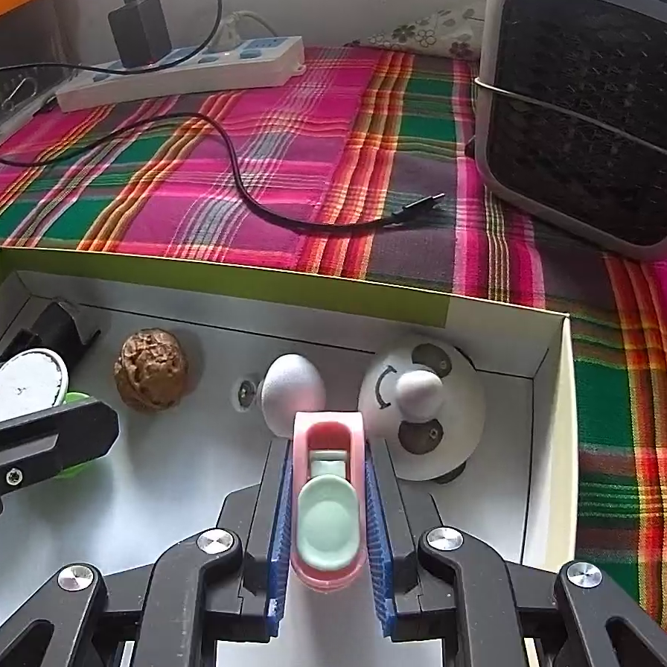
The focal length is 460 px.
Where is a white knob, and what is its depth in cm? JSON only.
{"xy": [293, 385], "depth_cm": 13.3}
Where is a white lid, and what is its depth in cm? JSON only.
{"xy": [25, 387], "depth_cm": 11.9}
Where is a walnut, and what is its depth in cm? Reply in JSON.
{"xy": [152, 368], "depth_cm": 14.0}
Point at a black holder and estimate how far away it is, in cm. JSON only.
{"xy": [59, 322], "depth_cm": 16.3}
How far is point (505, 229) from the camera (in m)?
0.202
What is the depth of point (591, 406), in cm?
14.4
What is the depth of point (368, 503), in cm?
9.8
